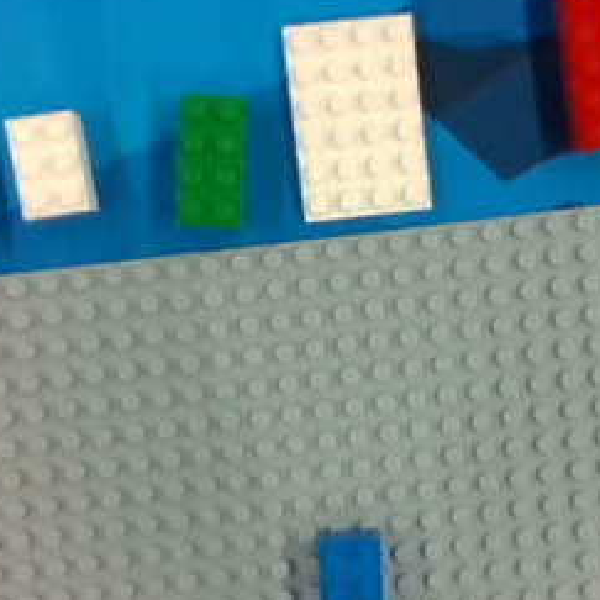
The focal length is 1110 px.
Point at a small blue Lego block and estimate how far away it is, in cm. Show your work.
Pixel: (349, 549)
Opposite edges: (322, 593), (384, 589)
Size in the image = sqrt((384 - 322)^2 + (593 - 589)^2) = 62 px
Actual size: about 1.5 cm
Distance = focal length * actual size / size in the image = 1110 * 1.5 / 62 = 26.9 cm
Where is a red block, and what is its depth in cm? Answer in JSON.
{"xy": [596, 40], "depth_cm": 27.0}
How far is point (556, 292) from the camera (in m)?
0.285
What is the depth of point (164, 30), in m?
0.276
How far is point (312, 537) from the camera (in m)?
0.288
